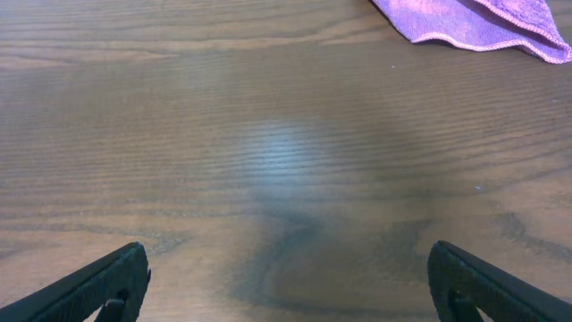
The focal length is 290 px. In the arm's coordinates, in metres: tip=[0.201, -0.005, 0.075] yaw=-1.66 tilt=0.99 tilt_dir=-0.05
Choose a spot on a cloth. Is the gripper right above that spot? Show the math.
Cloth: at (483, 25)
Spot straight below the gripper: (291, 299)
Gap right in the image ≈ 0.181 m
Gap up in the image ≈ 0.230 m
Image right, in the arm's axes = (cos(yaw), sin(yaw)) = (cos(-1.66), sin(-1.66)) = (-0.089, -0.996)
Image up, in the arm's axes = (-sin(yaw), cos(yaw)) = (0.996, -0.089)
Move = gap right × image right + gap up × image up = 0.181 × (-0.089, -0.996) + 0.230 × (0.996, -0.089) = (0.213, -0.201) m
Target = tip + move = (0.201, -0.005) + (0.213, -0.201) = (0.414, -0.206) m
Distance to move = √(0.213² + (-0.201)²) = 0.293 m
Lined up (within 0.02 m)? 0.293 ≥ 0.02, so no
